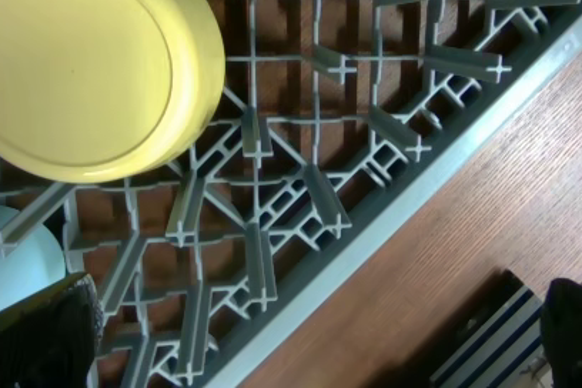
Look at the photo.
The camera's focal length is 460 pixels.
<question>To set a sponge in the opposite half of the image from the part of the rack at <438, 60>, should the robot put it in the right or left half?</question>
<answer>left</answer>
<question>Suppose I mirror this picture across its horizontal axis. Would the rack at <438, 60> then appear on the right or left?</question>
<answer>right</answer>
